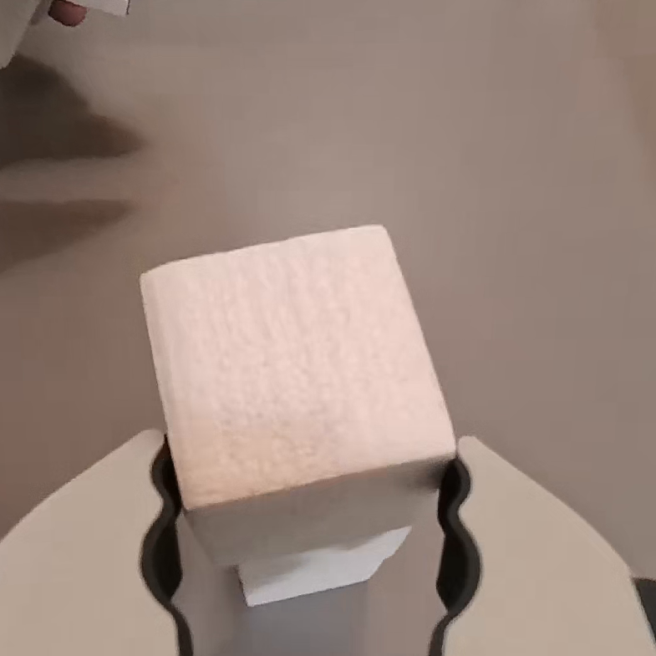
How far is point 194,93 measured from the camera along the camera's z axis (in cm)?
37.8

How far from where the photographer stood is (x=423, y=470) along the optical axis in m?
0.118

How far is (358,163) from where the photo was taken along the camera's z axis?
1.186 feet

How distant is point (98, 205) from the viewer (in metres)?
0.337

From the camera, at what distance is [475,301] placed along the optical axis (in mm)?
322

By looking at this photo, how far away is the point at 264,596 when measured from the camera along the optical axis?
8.55 inches

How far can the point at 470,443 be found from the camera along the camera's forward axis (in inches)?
4.82

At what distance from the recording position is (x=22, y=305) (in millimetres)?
306

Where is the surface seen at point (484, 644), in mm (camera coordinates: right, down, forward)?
(19, 39, 76)

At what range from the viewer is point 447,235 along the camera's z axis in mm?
342
